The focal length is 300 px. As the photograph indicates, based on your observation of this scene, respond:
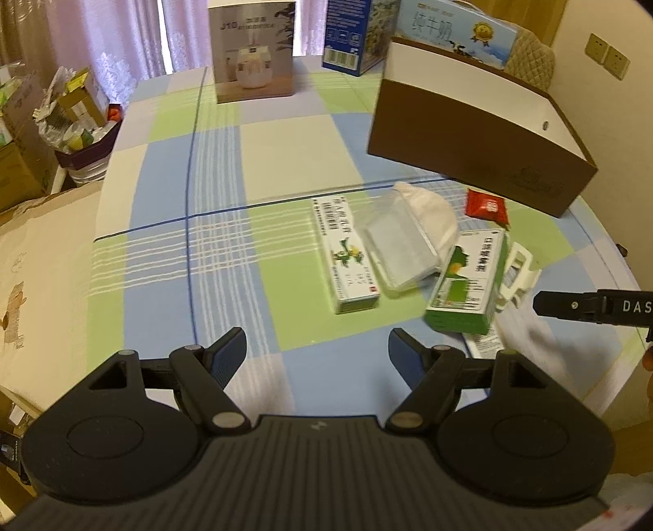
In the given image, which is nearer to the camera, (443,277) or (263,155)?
(443,277)

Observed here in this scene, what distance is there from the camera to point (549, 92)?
0.73 m

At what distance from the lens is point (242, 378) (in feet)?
0.76

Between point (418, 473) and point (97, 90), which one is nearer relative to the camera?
point (418, 473)

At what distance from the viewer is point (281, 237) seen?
317 mm

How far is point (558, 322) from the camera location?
0.904 ft

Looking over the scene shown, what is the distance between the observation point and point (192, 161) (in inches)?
14.59

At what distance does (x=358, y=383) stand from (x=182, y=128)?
0.43m

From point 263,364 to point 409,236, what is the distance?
0.18m

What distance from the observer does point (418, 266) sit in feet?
0.91

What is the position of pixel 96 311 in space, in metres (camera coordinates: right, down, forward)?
(-0.228, 0.054, 0.248)

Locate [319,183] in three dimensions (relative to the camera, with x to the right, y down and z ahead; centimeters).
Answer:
(0.0, -9.2, 36.3)

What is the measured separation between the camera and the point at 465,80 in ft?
1.50

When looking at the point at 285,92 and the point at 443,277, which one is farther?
the point at 285,92

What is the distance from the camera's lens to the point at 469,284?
9.71 inches

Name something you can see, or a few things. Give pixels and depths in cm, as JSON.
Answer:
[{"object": "checked tablecloth", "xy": [286, 146], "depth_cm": 39.8}]

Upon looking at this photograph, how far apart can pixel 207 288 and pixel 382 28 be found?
63.3cm

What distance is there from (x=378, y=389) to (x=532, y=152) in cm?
34.6
